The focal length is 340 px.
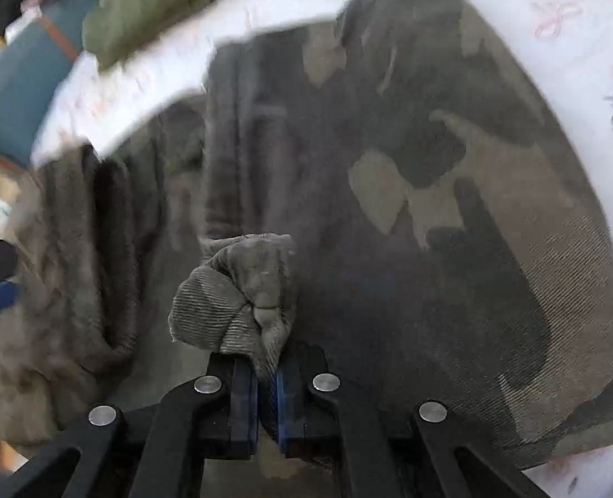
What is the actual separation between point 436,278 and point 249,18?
30.9 centimetres

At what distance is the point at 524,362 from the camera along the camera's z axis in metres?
0.096

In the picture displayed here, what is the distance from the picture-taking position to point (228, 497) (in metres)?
0.123

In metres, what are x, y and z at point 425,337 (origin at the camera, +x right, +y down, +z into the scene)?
(0.045, 0.033, 0.120)

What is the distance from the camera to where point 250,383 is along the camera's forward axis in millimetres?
86

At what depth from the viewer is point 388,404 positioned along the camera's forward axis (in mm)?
118

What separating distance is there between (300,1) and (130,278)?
27.2 centimetres

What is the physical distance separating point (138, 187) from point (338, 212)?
0.145 meters

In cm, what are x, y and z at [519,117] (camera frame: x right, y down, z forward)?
(9.6, -5.5, 12.1)

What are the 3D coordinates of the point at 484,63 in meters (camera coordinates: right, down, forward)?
(0.090, -0.087, 0.133)

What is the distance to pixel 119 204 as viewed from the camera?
0.203 metres

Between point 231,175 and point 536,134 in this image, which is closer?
point 536,134

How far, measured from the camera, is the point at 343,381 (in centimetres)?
8.3

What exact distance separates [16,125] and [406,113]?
62.6 cm

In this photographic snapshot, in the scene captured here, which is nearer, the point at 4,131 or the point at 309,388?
the point at 309,388

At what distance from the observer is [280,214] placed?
16.5 centimetres

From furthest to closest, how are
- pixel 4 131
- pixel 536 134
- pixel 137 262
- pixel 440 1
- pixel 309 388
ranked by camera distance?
pixel 4 131 → pixel 137 262 → pixel 440 1 → pixel 536 134 → pixel 309 388

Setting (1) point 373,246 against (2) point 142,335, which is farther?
(2) point 142,335

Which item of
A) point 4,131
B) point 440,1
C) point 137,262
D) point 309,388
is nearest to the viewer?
point 309,388

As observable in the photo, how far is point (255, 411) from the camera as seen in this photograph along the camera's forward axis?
0.077 m

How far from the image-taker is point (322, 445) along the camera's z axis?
0.070 meters

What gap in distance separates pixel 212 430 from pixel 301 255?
3.71 inches

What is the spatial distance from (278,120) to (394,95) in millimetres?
64
